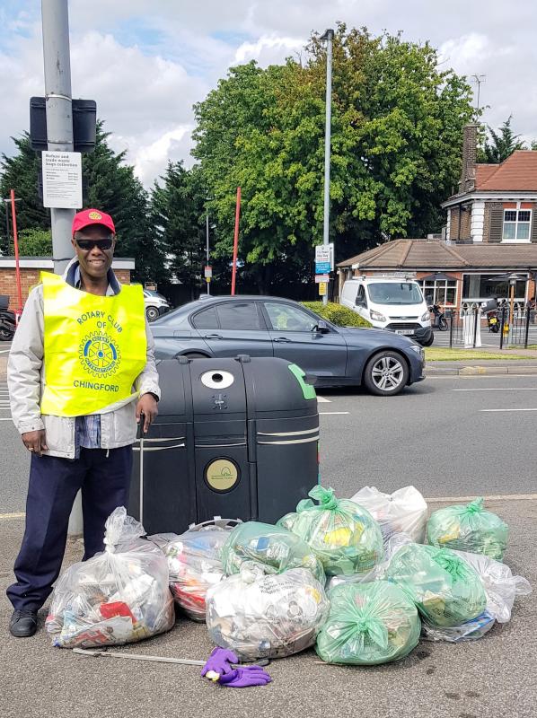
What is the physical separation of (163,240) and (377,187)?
21.5 m

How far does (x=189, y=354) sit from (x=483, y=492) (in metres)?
5.36

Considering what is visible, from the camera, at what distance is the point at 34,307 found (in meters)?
3.09

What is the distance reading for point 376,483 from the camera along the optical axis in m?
5.96

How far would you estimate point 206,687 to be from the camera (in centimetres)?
277

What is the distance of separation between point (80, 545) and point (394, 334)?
25.6ft

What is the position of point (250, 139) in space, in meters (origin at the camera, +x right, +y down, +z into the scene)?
(-0.98, -12.24, 38.50)

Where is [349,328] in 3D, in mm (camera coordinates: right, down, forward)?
(1326, -506, 11266)

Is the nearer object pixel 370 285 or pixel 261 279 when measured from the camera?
pixel 370 285

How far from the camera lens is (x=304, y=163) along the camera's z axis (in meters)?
36.3

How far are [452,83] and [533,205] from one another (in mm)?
9765

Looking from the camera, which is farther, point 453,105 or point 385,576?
point 453,105

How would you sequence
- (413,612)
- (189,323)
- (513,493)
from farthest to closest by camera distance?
(189,323), (513,493), (413,612)

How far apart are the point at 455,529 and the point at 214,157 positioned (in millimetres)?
42358

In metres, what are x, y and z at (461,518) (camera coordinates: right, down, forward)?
(1.08, 0.89, 3.87)

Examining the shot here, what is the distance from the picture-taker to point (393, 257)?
106 ft

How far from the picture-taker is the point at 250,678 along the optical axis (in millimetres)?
2789

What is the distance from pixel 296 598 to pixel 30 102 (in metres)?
3.29

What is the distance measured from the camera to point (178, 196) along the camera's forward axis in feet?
171

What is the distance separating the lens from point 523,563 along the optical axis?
4039 millimetres

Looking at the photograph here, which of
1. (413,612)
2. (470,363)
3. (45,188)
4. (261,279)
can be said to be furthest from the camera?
(261,279)

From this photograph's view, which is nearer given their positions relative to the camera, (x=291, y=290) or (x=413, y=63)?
(x=413, y=63)

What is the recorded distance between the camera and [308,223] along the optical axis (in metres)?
37.5
